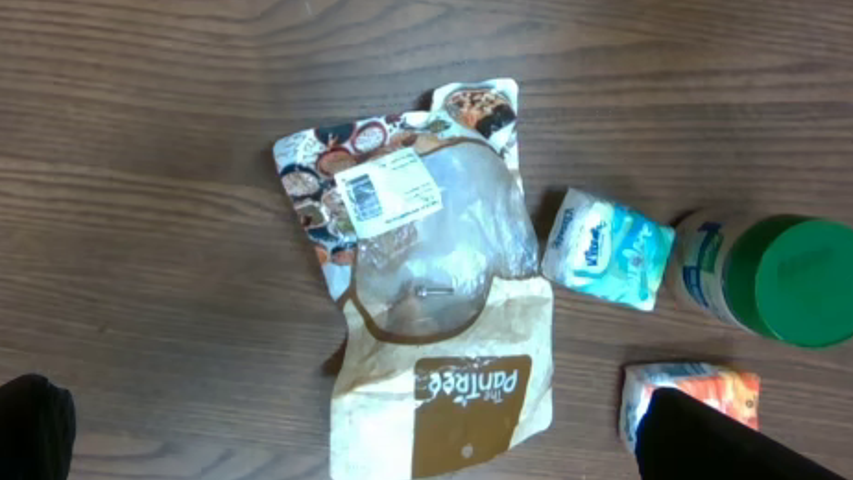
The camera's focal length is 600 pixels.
**Question:** Robot, how far forward along the gripper's pointing direction is the jar from your fingertips (centimeters)? Number only.
**Answer:** 17.8

**Question:** gripper pushed 10 centimeters where it points... still short of the small barcode? Answer yes or no.
**Answer:** yes

**Question:** With a tolerance of 3 centimeters, is the gripper pointed at the small barcode? Answer yes or no.
**Answer:** no

